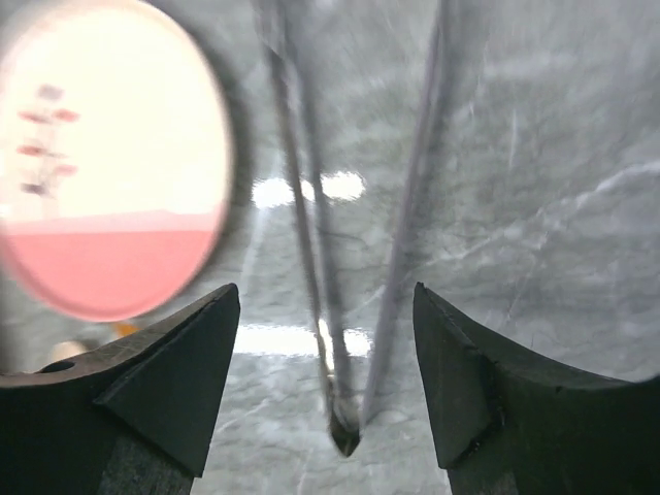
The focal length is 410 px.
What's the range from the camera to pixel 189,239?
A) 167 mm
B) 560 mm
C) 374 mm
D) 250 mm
D

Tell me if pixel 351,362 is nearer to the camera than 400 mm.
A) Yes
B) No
A

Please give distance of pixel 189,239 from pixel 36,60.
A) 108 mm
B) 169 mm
B

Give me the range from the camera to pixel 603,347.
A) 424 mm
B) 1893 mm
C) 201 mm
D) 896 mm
C

